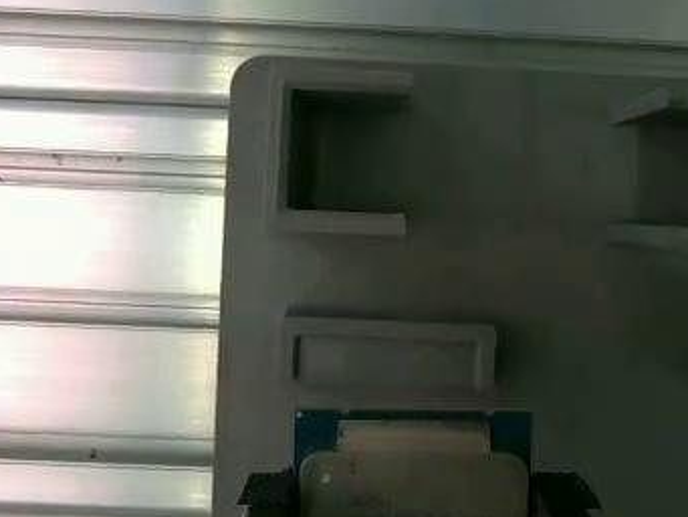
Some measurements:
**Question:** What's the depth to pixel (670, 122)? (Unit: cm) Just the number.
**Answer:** 20.9

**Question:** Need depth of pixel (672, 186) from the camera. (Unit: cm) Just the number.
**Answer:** 22.1

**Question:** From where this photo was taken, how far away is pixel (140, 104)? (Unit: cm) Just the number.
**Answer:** 22.7

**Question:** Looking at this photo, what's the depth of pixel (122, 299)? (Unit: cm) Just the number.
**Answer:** 23.1

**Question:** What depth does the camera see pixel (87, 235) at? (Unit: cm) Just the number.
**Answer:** 22.9

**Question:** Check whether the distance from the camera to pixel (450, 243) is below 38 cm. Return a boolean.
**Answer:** true

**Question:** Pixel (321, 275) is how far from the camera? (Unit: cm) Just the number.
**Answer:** 22.3

